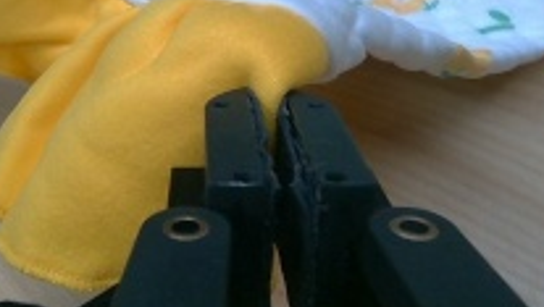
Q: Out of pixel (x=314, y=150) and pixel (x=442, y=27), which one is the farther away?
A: Pixel (x=442, y=27) sits farther back.
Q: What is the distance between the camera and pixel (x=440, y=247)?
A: Roughly 68 mm from the viewpoint.
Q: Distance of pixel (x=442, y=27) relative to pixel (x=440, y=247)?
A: I'd say 177 mm.
